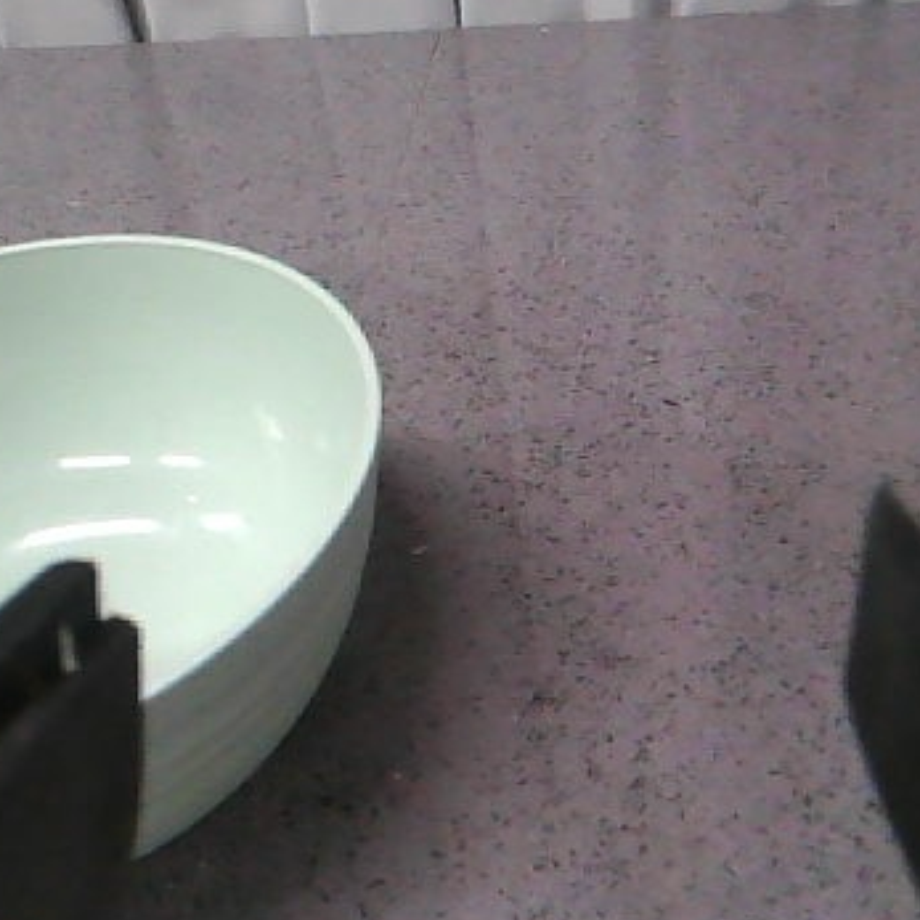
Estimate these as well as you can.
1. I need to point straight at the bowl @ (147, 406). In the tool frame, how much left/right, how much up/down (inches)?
Left: 4.1 inches / down: 4.4 inches.
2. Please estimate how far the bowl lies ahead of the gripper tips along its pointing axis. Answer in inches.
About 10.9 inches.
